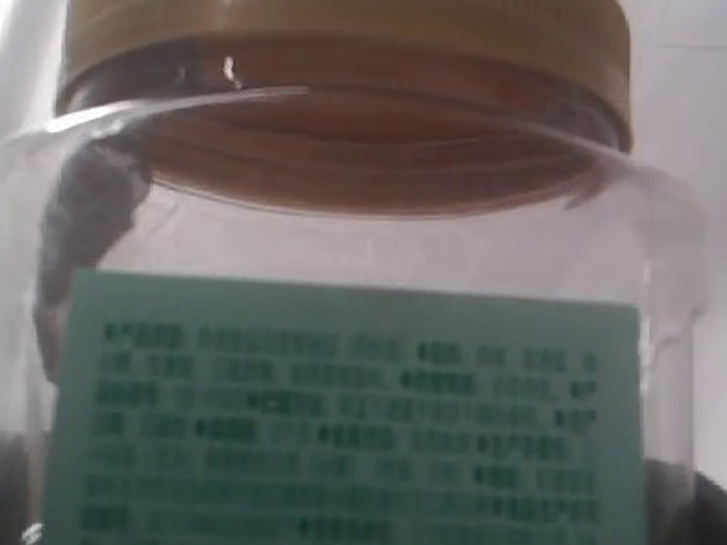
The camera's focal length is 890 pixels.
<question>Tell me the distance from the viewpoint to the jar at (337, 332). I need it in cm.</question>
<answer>8.0cm</answer>
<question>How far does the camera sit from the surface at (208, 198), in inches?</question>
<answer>3.2in</answer>
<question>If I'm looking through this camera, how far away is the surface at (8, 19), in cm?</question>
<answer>108.3cm</answer>
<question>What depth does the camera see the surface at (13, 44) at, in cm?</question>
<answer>107.3cm</answer>
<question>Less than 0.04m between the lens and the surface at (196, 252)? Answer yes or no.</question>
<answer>no</answer>
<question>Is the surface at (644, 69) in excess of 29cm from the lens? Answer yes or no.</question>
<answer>yes</answer>
